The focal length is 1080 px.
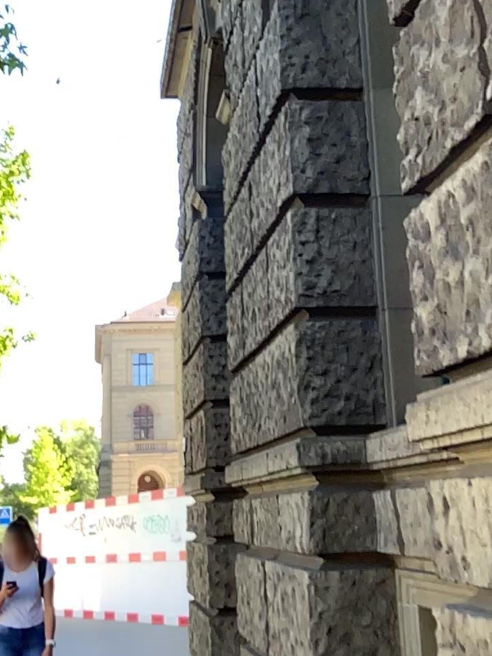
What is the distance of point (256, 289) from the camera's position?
4.95m

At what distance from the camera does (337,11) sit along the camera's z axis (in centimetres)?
489

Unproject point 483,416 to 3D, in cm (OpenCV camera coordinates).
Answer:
(52, 19, 236)

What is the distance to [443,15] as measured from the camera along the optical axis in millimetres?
2569

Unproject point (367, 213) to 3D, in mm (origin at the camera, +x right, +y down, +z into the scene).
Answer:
(537, -506, 4738)

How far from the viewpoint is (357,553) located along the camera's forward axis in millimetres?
4435

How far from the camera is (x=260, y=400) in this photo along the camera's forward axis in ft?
16.0

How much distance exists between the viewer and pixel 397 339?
451 cm

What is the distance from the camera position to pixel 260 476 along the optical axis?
4878 mm

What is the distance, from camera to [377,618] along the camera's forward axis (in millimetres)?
4463

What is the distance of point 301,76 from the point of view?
4799 millimetres
